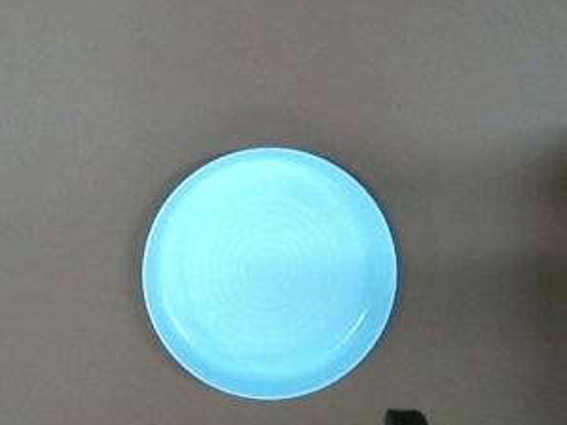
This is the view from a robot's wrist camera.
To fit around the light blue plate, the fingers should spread 185 millimetres.
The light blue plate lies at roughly 552 millimetres from the camera.
